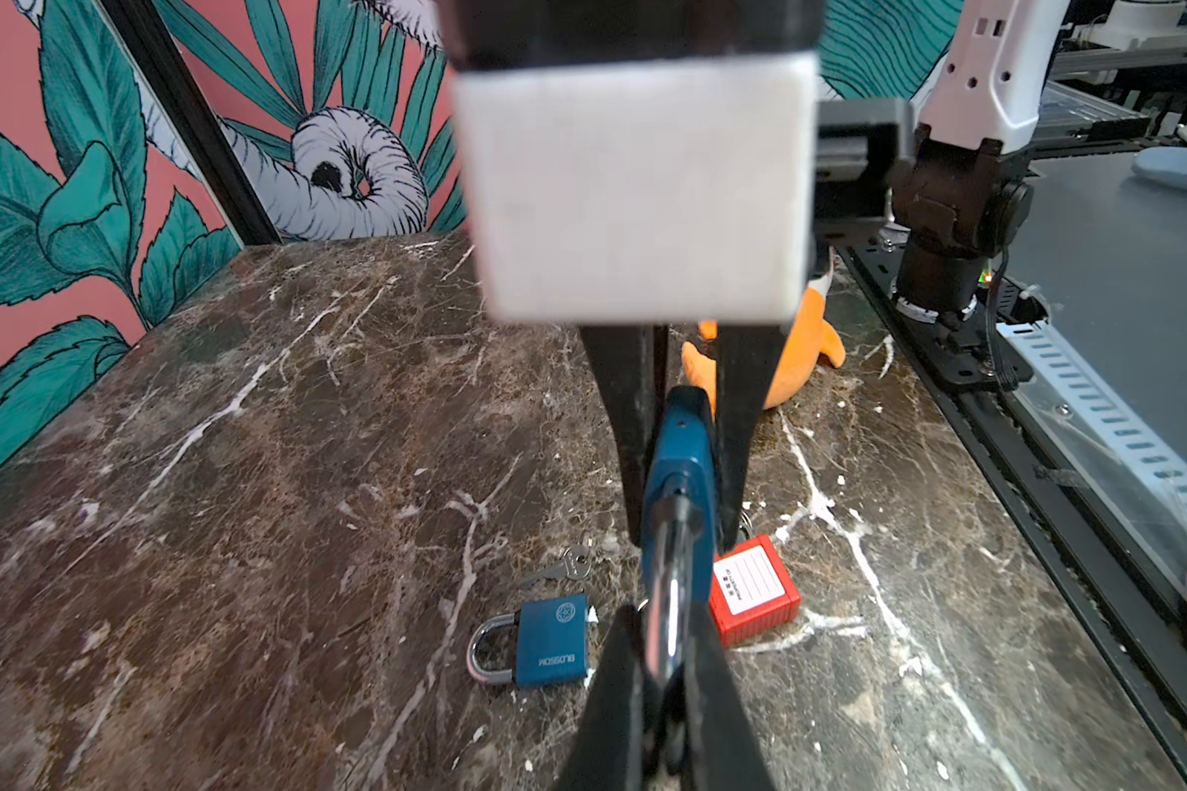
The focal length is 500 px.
Exchanging the orange plush shark seen at [814, 340] with the padlock seen at [552, 652], does the orange plush shark seen at [814, 340] travel toward the image's left or right side? Answer: Left.
Does the orange plush shark seen at [814, 340] fall short of being as far from the camera as the padlock seen at [552, 652]? Answer: No.
Which way would a fan aimed from the orange plush shark seen at [814, 340] at the padlock seen at [552, 652] push the air, right or left as seen by the camera? Answer: Left.
If you set aside whichever of the padlock seen at [552, 652] and the orange plush shark seen at [814, 340] is farther from the camera, is the padlock seen at [552, 652] what remains? Answer: Yes.
